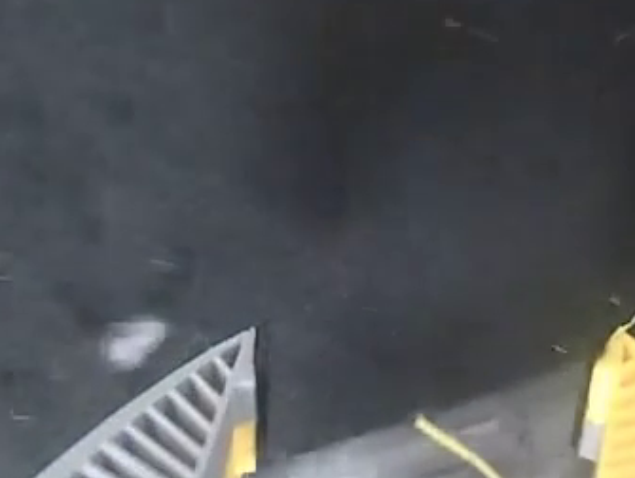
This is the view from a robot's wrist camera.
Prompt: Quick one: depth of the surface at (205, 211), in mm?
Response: About 142 millimeters

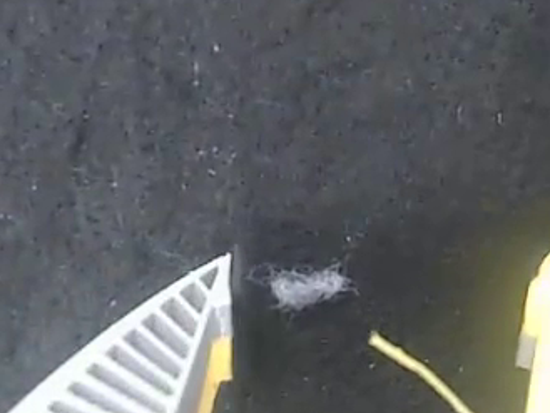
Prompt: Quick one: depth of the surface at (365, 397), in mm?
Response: About 140 millimeters

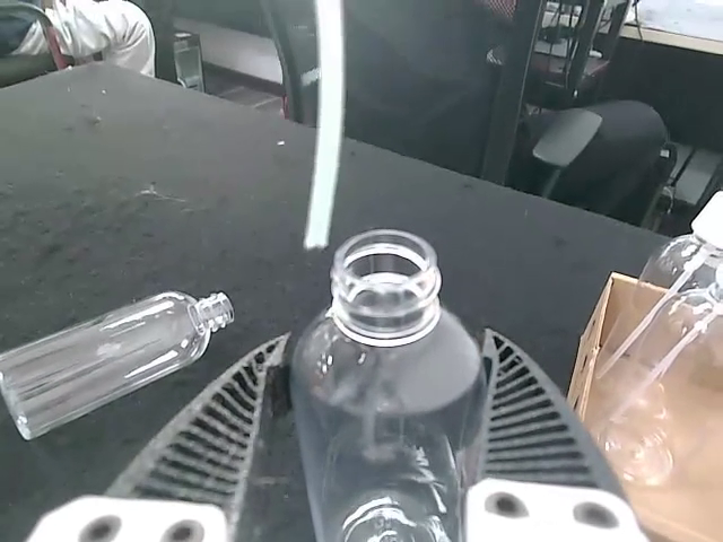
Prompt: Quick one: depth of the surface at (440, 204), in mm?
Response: About 436 millimeters

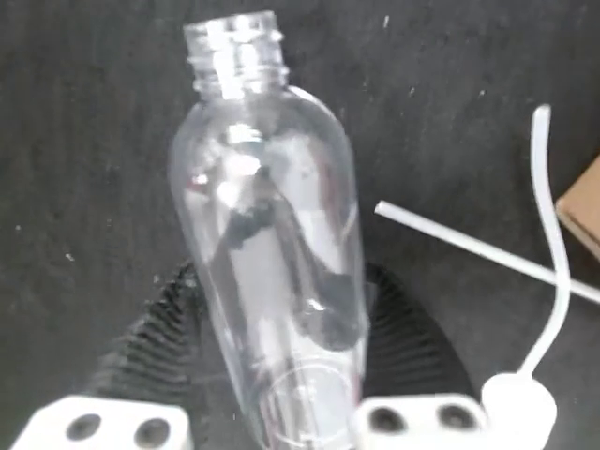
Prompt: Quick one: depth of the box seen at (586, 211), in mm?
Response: About 115 millimeters

